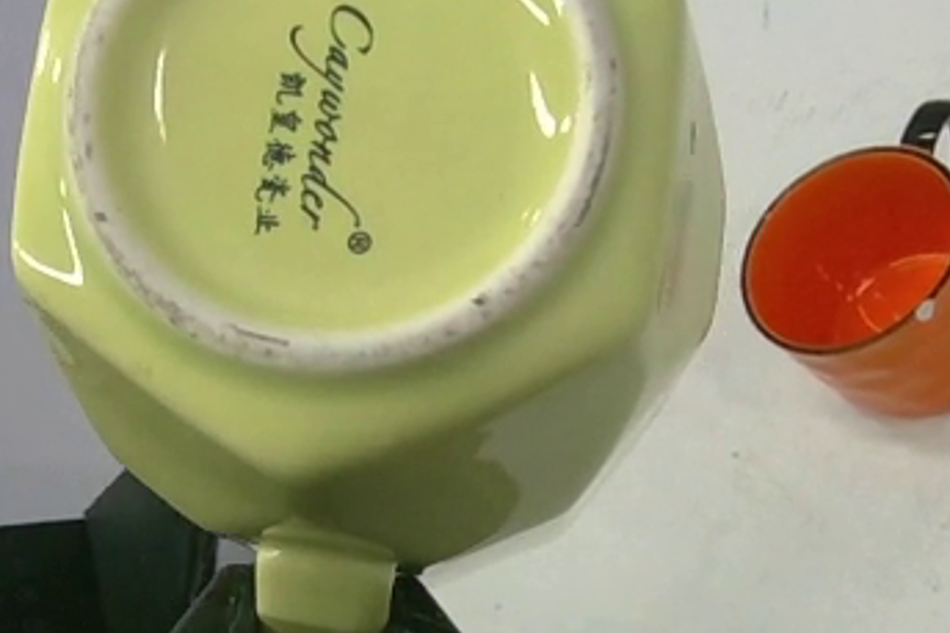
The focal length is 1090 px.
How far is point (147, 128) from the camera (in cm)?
10.2
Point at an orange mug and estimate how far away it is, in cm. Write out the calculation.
Pixel: (879, 277)
Edge pixels: (848, 152), (911, 416)
Apparent size = sqrt((911 - 848)**2 + (416 - 152)**2) = 271 px
True size ~ 11.2 cm
Depth = focal length * true size / apparent size = 1090 * 11.2 / 271 = 45.0 cm
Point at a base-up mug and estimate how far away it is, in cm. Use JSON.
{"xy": [368, 230], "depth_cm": 9.8}
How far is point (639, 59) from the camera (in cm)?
9.8
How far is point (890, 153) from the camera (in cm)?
42.3
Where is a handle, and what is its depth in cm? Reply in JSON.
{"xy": [321, 587], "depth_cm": 11.4}
